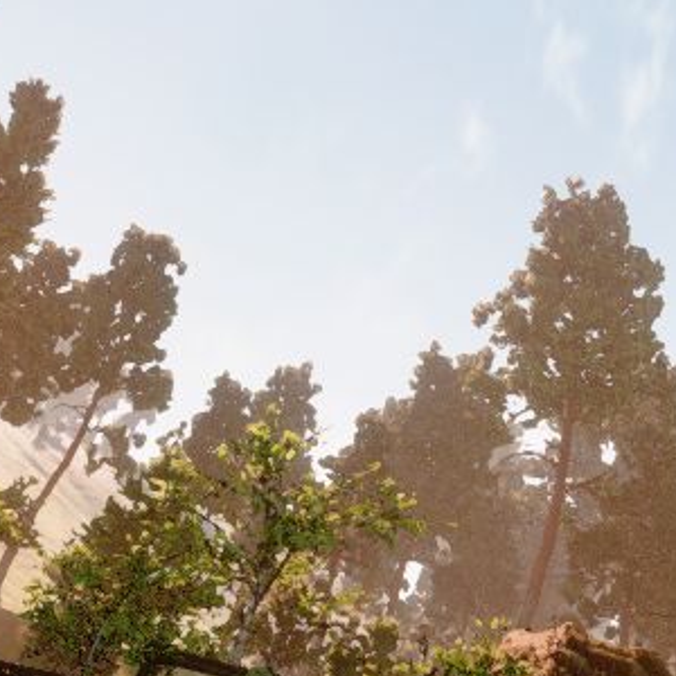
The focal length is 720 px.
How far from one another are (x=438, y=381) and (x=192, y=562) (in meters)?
45.4

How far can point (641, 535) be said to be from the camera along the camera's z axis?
5518cm

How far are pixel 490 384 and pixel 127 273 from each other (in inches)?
1208

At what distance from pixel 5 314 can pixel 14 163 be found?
32.8 feet

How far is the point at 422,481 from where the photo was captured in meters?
70.4

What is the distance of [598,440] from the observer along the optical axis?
6630cm

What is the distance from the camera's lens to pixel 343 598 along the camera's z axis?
2979 centimetres

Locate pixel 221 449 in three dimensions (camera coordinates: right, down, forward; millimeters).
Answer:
(-4295, 4449, 27650)

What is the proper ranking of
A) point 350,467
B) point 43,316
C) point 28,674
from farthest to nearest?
point 350,467
point 43,316
point 28,674

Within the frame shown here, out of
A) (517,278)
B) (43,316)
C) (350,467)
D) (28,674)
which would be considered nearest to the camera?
(28,674)

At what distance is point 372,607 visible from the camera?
70.5m

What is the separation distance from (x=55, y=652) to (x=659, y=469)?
4624 centimetres

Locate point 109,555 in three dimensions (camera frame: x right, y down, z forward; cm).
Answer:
(-1168, 1152, 3738)

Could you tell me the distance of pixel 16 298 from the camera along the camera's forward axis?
51.9 metres

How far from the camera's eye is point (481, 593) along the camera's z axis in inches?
2454

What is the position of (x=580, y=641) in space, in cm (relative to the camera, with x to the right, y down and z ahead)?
(649, 813, 1787)

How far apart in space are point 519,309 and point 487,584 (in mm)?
25084

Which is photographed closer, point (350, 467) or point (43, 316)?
point (43, 316)

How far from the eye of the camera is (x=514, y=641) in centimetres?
2022

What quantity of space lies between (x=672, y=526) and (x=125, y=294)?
44961 millimetres

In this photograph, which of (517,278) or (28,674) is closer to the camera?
(28,674)

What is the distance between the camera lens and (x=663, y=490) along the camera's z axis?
5512 cm

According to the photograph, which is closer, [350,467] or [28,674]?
[28,674]
